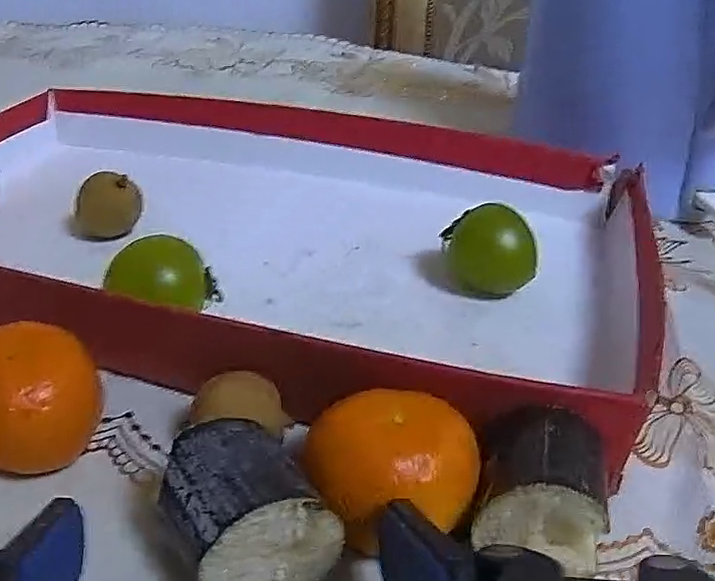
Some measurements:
As far as I can tell, the point at (237, 293) is 0.280 m from the camera.
The z-distance from the camera to the point at (11, 439) is 0.175 m.
Given the point at (695, 8) and the point at (135, 138), the farther one from the lens is the point at (135, 138).
The point at (145, 390) is more remote from the camera than the point at (426, 499) by 0.060 m.
Looking through the camera, the point at (244, 411) is about 0.194 m away.
